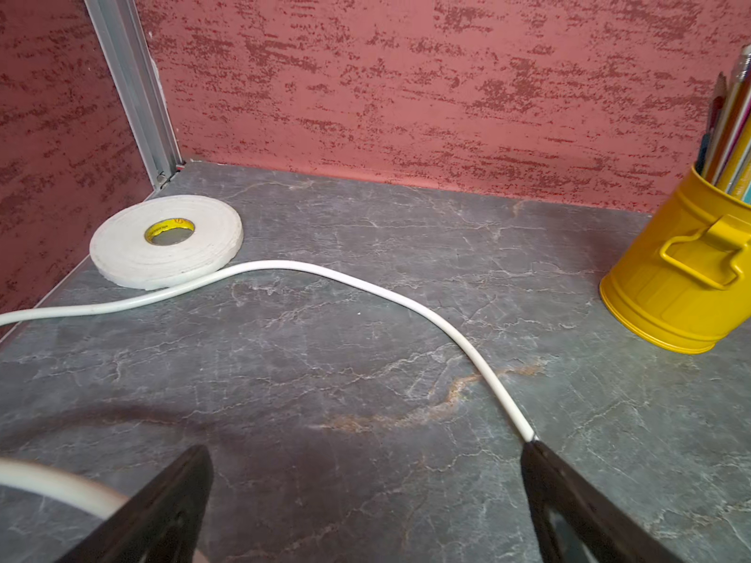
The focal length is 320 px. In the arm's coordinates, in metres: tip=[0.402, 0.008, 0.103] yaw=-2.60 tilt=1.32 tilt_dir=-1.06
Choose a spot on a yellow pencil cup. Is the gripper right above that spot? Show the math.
Yellow pencil cup: pixel (717, 254)
Where the gripper would land: (348, 538)
Offset right in the image ≈ 0.239 m
Offset up in the image ≈ 0.130 m
Image right, in the arm's axes = (cos(yaw), sin(yaw)) = (cos(-2.60), sin(-2.60)) = (-0.857, -0.516)
Image up, in the arm's axes = (-sin(yaw), cos(yaw)) = (0.516, -0.857)
Move = offset right × image right + offset up × image up = 0.239 × (-0.857, -0.516) + 0.130 × (0.516, -0.857) = (-0.138, -0.235) m
Goal = tip + move = (0.402, 0.008) + (-0.138, -0.235) = (0.264, -0.227) m
Length of the move = √((-0.138)² + (-0.235)²) = 0.273 m
Lined up (within 0.02 m)? 0.273 ≥ 0.02, so no
